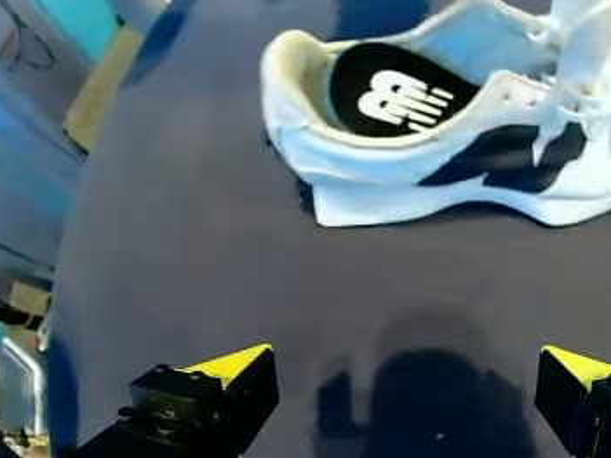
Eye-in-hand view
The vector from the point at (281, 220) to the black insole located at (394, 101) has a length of 12 cm.
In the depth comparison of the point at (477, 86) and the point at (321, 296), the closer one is the point at (477, 86).
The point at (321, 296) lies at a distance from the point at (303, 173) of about 8 cm.
